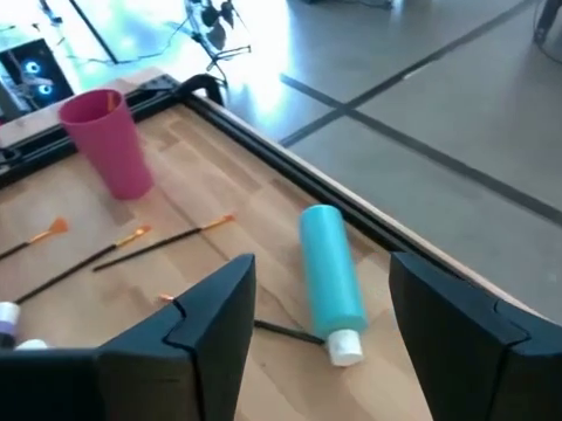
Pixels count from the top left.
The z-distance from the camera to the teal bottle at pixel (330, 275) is 13.9 inches.
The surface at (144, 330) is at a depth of 2.5 inches.
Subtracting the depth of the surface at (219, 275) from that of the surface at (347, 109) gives 78.9 inches.
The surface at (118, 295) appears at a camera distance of 16.5 inches.
